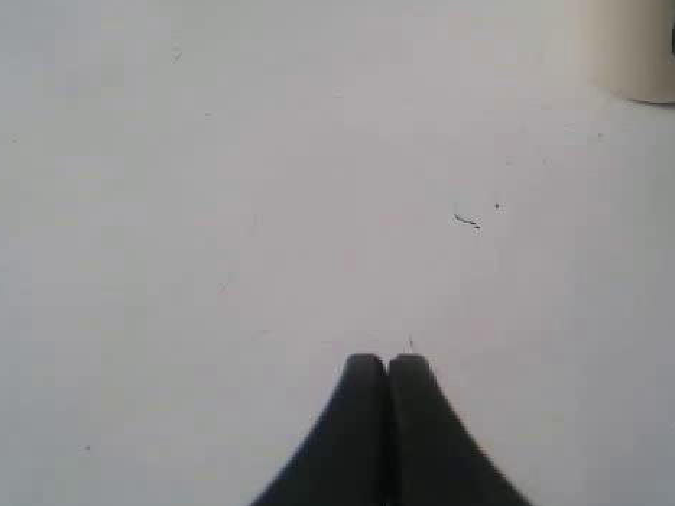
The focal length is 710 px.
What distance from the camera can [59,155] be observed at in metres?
0.280

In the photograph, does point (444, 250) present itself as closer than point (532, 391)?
No

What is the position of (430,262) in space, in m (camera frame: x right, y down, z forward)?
(0.028, 0.003, 0.212)

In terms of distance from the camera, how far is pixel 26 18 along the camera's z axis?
1.160 ft

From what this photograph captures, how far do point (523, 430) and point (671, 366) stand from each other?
1.61 inches

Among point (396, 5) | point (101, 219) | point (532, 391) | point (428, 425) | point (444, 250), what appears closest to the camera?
point (428, 425)

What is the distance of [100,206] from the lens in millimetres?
257

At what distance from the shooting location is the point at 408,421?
9.2 centimetres

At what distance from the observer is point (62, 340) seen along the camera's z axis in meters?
0.223

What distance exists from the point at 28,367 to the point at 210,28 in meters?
0.170

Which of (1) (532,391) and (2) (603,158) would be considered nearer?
(1) (532,391)

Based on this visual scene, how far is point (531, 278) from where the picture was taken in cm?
20.1

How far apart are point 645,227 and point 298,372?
0.108 metres

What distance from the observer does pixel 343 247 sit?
222mm

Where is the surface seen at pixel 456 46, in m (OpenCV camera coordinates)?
(0.047, -0.081, 0.275)

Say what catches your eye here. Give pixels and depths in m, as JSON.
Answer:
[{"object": "circle bin", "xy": [639, 32], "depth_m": 0.212}]

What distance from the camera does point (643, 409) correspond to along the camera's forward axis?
0.564ft

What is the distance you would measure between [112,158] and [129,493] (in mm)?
133
